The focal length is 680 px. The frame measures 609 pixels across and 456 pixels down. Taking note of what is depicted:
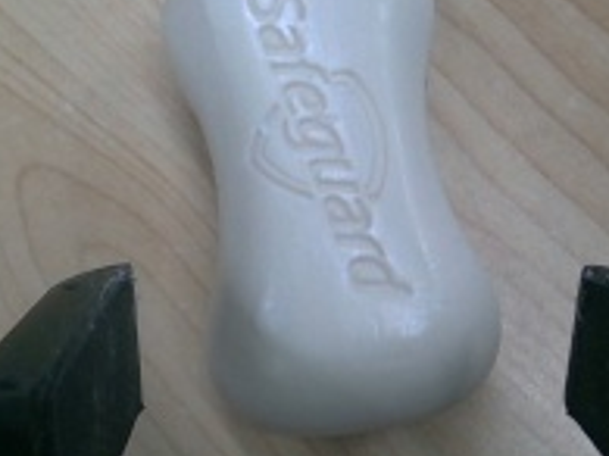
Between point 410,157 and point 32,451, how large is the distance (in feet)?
0.249

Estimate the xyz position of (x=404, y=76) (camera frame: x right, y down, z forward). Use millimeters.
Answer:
(17, -26, 120)

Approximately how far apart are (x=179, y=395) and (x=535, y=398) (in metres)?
0.070

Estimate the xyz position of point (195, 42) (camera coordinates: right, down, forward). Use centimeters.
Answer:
(-2.0, -3.3, 12.4)

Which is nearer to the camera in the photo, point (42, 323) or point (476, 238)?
point (42, 323)

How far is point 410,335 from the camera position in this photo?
4.26 inches

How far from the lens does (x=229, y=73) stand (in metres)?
0.119

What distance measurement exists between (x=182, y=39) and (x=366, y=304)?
6.0 centimetres

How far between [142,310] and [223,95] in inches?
1.86

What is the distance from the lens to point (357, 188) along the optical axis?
112mm

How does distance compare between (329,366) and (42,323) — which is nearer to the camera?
(42,323)

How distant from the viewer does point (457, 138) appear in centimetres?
14.4

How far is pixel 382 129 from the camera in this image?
0.116m

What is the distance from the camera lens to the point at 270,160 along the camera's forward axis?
0.373 ft

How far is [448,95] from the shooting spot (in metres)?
0.147

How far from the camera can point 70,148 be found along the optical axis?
5.71 inches

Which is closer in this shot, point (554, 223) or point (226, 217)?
point (226, 217)

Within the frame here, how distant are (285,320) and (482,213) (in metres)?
0.054

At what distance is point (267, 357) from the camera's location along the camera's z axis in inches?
4.31

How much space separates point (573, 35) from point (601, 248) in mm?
47

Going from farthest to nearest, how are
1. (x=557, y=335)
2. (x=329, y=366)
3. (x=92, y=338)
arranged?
(x=557, y=335) > (x=329, y=366) > (x=92, y=338)

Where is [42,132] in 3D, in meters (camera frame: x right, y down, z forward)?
(-0.056, -0.020, 0.146)

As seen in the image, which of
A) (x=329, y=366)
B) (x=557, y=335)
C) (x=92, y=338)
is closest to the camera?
(x=92, y=338)
